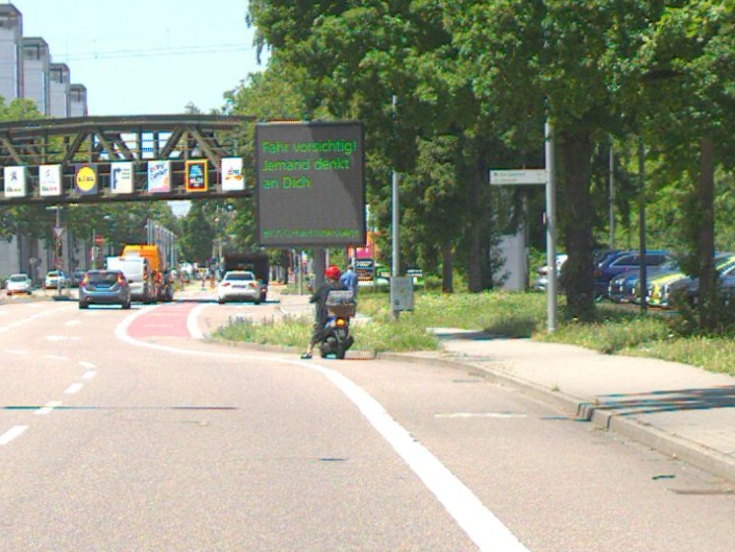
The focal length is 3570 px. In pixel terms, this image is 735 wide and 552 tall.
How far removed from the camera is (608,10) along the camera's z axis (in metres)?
53.0

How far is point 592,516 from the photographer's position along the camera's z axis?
70.2 ft

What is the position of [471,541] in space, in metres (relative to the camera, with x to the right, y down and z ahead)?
(0.56, 1.43, 19.42)

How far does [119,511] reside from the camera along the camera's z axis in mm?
21177

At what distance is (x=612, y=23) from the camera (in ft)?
172

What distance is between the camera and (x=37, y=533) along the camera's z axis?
772 inches

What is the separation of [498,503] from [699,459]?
5.32m

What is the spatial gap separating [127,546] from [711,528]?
3.62 m

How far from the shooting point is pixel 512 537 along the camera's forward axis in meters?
19.7

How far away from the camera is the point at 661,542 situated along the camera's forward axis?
1950 centimetres

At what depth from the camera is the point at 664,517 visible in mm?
21318

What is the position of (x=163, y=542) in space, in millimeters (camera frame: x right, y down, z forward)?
(-1093, 1412, 19099)

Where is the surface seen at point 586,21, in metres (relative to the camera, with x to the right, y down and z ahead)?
(3.20, -3.69, 52.42)

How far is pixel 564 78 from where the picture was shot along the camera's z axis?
173 feet
